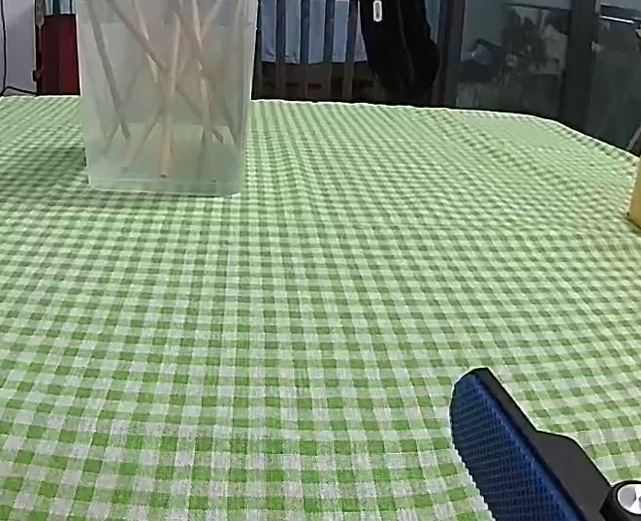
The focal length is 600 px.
Operator: Camera distance of the point at (459, 92)? Roughly is fine.
Robot: 94 in
Operator: Need to know if the point at (566, 499) is further from the camera than the point at (537, 422). Answer yes or no.
Robot: no
Operator: depth of the point at (600, 202)
Roughly is fine.
Robot: 21 in
Operator: Guess how far the point at (305, 124) is from the lens. Roughly is fine.
Robot: 28 in
